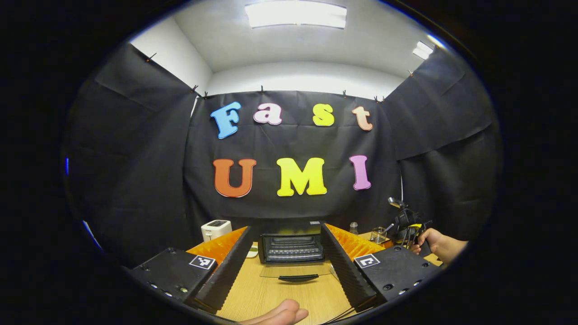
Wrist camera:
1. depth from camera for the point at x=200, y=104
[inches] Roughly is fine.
About 38in from the camera.
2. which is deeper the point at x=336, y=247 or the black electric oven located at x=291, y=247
the black electric oven located at x=291, y=247
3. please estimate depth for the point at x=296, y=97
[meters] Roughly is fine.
About 1.11m.
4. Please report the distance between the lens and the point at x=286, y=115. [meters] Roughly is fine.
I'd say 1.06m.
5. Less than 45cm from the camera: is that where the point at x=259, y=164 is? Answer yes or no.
no
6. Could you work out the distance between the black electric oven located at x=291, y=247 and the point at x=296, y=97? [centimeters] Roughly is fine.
~123cm
